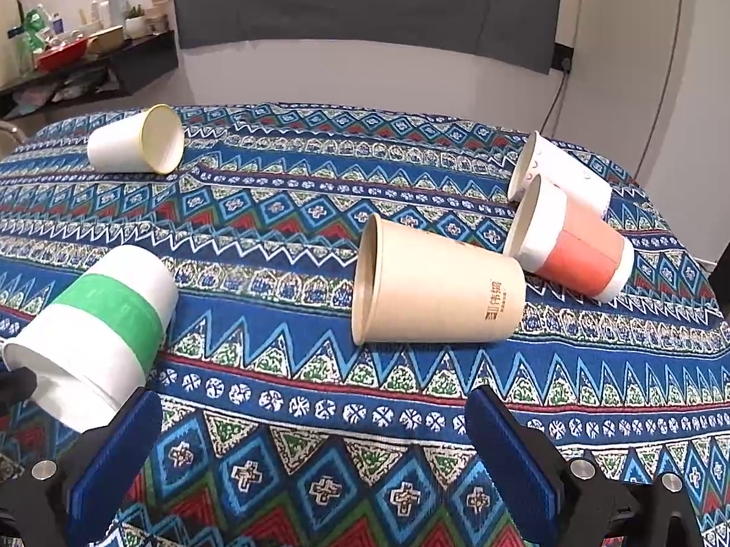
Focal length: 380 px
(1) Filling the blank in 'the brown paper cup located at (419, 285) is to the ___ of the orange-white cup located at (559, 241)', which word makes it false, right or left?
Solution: right
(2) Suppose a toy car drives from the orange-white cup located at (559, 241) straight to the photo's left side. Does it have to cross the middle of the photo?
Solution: yes
